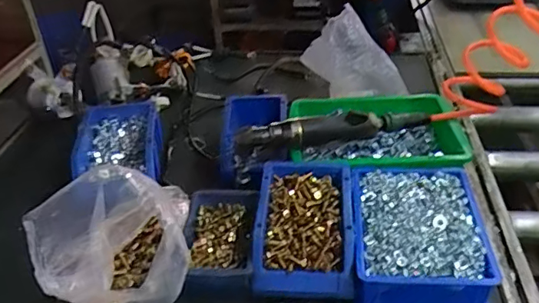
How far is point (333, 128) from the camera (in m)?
0.715
